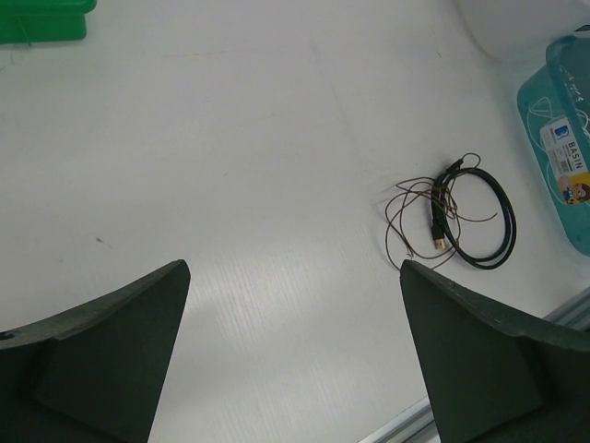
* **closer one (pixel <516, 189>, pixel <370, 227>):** pixel <370, 227>
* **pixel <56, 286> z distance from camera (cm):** 30
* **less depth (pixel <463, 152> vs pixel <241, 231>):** pixel <241, 231>
